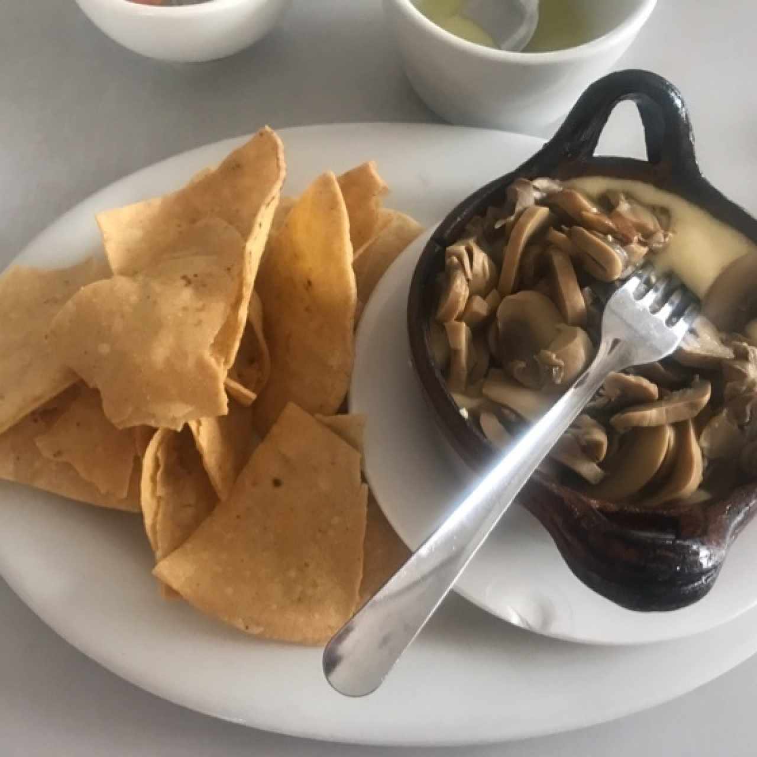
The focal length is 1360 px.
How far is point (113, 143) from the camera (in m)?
0.598
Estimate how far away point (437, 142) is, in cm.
57.6
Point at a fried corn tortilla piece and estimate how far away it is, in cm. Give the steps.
Location: (310, 307)
Opposite edges: (300, 405), (321, 175)
Span in pixels = sqrt((321 - 300)^2 + (405 - 175)^2) = 231 px
True span: about 8.5 cm
Depth = focal length * true span / span in pixels = 1360 * 8.5 / 231 = 50.0 cm
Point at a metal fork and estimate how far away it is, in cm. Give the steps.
Location: (478, 514)
Opposite edges: (335, 686), (675, 281)
Span in pixels = sqrt((675 - 335)^2 + (686 - 281)^2) = 529 px
True span: about 16.7 cm
Depth = focal length * true span / span in pixels = 1360 * 16.7 / 529 = 42.9 cm
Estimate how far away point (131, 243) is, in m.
0.512
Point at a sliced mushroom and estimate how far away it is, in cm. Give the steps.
Location: (665, 408)
Opposite edges: (612, 426), (710, 392)
Span in pixels = sqrt((710 - 612)^2 + (426 - 392)^2) = 104 px
True span: about 3.4 cm
Depth = focal length * true span / span in pixels = 1360 * 3.4 / 104 = 44.5 cm
